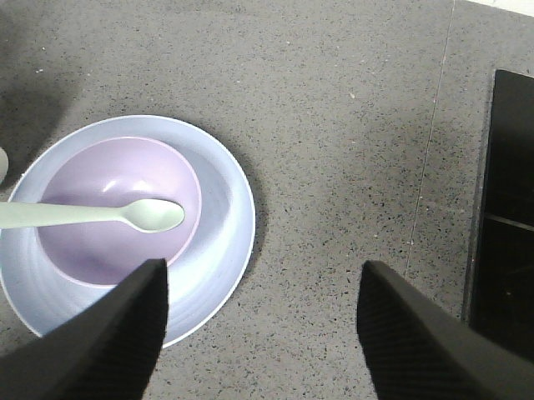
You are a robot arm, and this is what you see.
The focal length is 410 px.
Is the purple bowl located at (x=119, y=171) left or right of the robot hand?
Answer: left
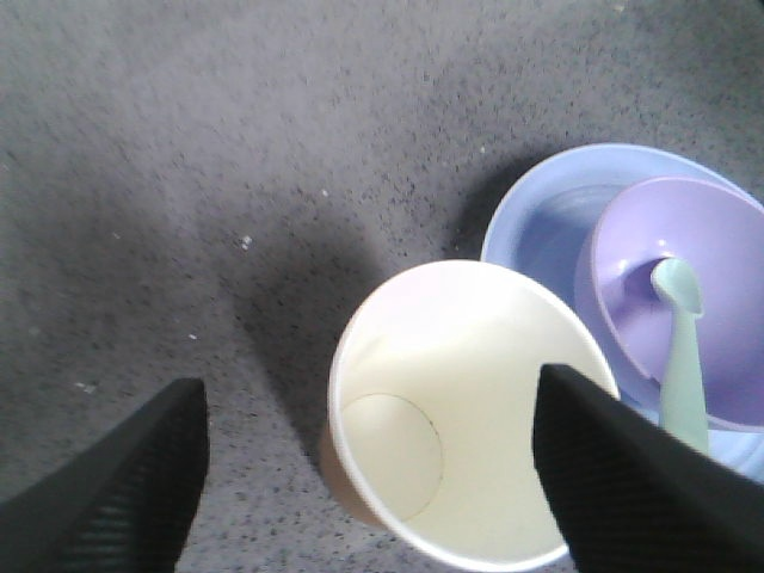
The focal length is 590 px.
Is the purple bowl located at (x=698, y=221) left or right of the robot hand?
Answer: right
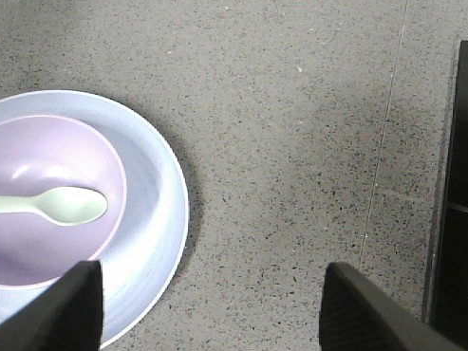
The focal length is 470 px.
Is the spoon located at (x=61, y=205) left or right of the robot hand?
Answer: left
